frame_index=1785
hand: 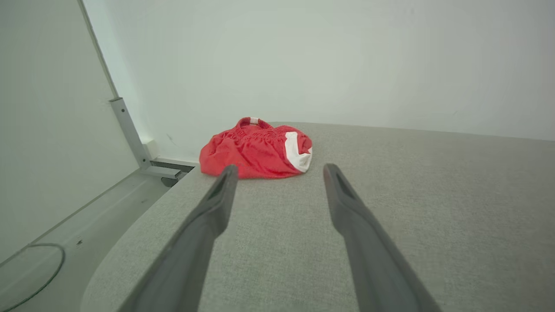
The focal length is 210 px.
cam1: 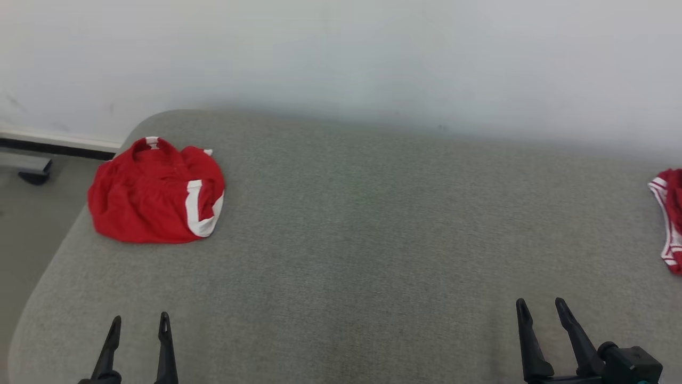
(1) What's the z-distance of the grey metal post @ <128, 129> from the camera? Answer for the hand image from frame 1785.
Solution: 81.2 cm
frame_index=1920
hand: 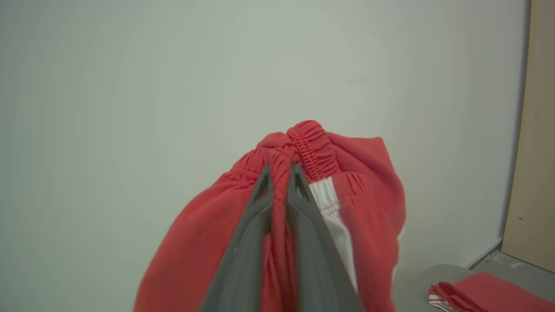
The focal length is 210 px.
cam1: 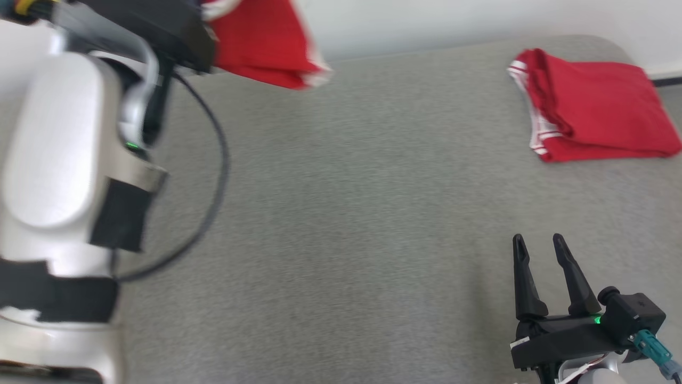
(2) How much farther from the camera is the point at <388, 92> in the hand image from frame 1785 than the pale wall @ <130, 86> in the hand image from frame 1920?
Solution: 23.7 cm
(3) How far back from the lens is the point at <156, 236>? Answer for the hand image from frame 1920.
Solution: 36.5 cm
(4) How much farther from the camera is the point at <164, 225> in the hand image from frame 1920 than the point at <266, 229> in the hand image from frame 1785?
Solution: 11.8 cm
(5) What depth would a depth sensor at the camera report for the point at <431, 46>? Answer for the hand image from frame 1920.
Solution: 62.5 cm
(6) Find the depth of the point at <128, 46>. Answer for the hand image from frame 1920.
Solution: 34.5 cm
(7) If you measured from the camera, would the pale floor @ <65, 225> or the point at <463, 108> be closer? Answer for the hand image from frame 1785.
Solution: The point at <463, 108>
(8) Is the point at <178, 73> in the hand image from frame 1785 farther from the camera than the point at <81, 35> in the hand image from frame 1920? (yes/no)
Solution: Yes
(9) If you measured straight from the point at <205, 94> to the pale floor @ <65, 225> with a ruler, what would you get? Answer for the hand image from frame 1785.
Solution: 68.6 cm
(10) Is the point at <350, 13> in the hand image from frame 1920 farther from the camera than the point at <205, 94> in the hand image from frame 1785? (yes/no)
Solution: No
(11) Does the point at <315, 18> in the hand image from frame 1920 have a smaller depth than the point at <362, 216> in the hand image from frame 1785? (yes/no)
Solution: No
